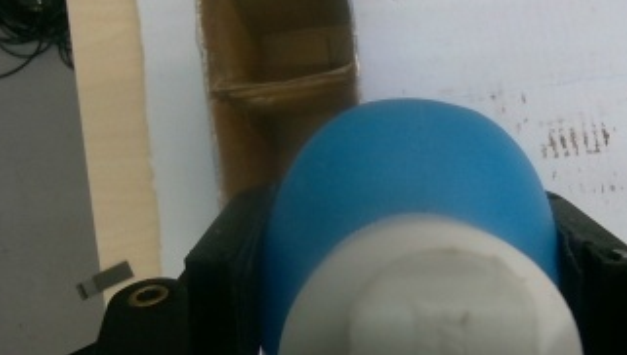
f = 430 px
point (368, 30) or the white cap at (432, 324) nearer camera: The white cap at (432, 324).
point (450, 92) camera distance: 43.7 cm.
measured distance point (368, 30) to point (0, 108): 121.3 cm.
